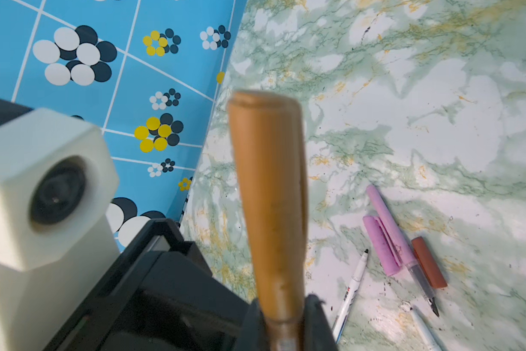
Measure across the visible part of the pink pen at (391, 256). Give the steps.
Real size ≈ 3.1 cm
Opposite edges: (381, 263), (409, 247)
Size in pixels = √((409 − 381)² + (263 − 247)²) = 32 px
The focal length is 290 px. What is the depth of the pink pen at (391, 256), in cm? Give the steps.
Depth = focal length × real size ÷ size in pixels = 290 × 3.1 ÷ 32 = 28.1 cm
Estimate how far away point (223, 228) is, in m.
0.505
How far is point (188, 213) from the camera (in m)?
0.611
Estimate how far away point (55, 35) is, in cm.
48.2
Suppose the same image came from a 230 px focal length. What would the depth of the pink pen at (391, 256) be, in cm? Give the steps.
Depth = focal length × real size ÷ size in pixels = 230 × 3.1 ÷ 32 = 22.3 cm
